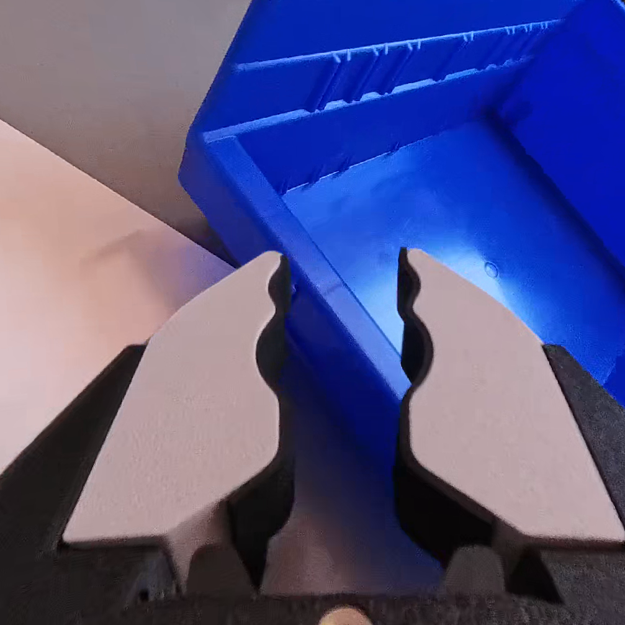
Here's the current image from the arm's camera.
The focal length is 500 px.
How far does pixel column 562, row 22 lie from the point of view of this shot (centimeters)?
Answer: Approx. 30.0 cm.
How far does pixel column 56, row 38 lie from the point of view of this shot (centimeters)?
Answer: Approx. 22.6 cm.
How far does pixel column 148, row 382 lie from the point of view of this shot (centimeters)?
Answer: Approx. 8.8 cm.
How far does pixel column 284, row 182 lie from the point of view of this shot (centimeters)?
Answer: Approx. 22.8 cm.
